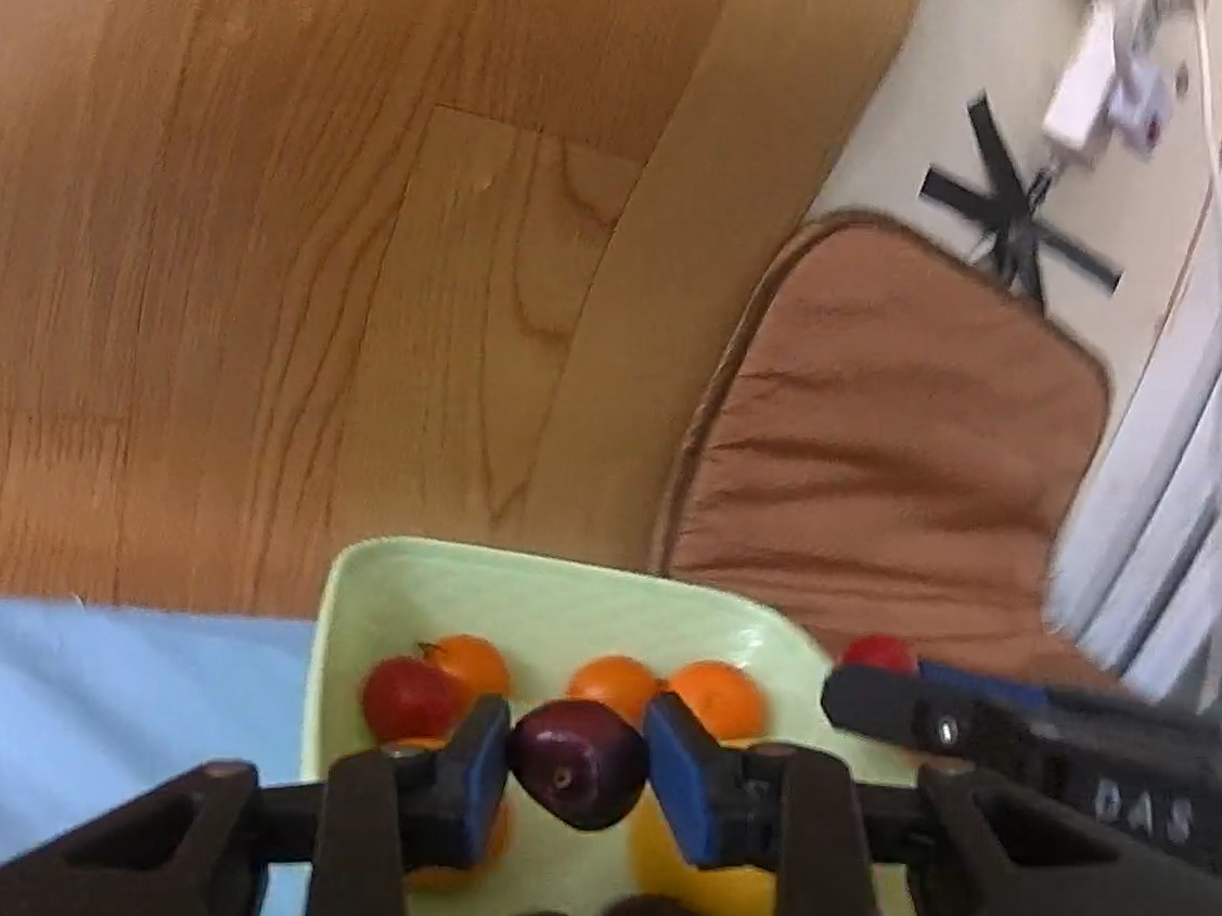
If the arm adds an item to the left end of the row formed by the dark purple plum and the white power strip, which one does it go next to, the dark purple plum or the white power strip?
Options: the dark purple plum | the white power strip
the dark purple plum
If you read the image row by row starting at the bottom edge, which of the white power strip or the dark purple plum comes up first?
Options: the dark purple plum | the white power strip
the dark purple plum
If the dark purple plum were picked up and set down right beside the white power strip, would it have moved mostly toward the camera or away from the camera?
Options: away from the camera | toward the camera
away from the camera
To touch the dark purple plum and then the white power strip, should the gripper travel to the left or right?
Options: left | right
right
